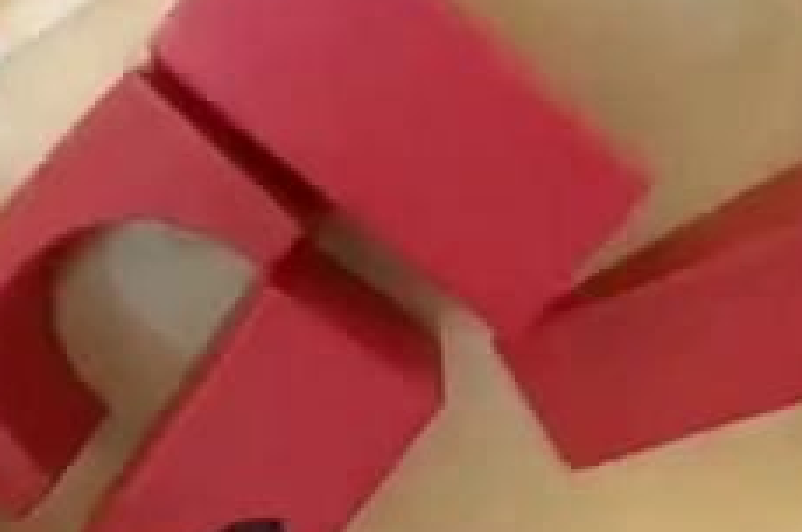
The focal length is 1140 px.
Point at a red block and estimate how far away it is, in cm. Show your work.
Position in the image: (323, 50)
Endpoints: (325, 194), (474, 22)
Apparent size = sqrt((474 - 325)**2 + (194 - 22)**2) = 228 px
True size ~ 2.8 cm
Distance = focal length * true size / apparent size = 1140 * 2.8 / 228 = 14.0 cm
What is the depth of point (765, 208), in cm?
16.8
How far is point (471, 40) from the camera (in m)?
0.138
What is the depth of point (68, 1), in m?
0.161
